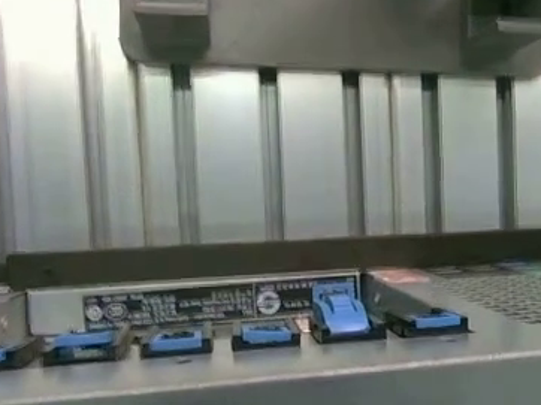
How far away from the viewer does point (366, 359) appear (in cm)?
11.9

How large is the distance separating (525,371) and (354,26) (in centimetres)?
20.4

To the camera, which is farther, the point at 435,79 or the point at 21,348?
the point at 435,79

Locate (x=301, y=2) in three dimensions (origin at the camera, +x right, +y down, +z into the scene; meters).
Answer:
(0.015, -0.093, 0.278)

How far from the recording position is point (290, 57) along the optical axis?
0.915 ft

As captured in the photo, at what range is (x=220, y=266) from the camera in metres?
0.263

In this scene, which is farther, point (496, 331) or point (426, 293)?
point (426, 293)

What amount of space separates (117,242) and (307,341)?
0.521ft

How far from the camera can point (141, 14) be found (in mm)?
242

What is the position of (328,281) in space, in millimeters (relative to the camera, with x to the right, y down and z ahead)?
(26, 36, 264)

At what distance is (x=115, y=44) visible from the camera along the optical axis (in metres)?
0.275

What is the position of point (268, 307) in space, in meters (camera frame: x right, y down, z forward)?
(-0.001, 0.047, 0.262)

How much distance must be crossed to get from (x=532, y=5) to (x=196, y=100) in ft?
0.520

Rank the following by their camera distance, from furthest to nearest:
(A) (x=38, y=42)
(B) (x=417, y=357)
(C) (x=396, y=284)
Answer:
(A) (x=38, y=42) → (C) (x=396, y=284) → (B) (x=417, y=357)

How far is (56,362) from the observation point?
12.8 cm

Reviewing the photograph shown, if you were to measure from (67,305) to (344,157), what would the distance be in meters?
0.140

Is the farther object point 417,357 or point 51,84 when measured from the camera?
point 51,84

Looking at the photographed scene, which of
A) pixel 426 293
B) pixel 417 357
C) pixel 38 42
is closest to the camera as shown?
pixel 417 357

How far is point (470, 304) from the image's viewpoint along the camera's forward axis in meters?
0.173

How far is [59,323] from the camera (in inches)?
10.04

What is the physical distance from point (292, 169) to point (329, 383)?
177 millimetres

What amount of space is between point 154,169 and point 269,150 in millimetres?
53

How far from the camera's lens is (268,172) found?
0.281m
